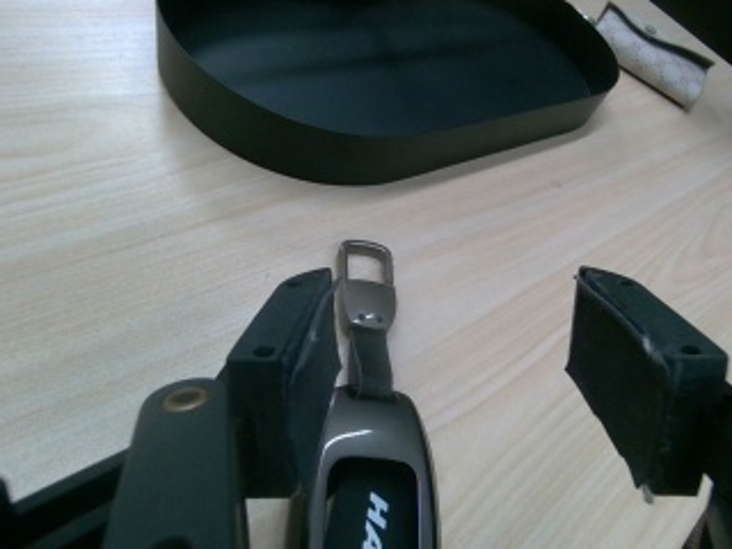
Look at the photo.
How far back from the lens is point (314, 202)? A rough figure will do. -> 21 centimeters
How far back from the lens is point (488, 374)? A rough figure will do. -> 19 centimeters
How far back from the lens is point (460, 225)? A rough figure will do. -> 23 centimeters
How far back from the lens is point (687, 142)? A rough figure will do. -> 35 centimeters
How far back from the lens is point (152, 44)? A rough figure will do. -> 24 centimeters
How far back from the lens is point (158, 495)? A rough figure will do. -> 5 centimeters
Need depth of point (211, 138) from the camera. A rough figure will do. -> 21 centimeters
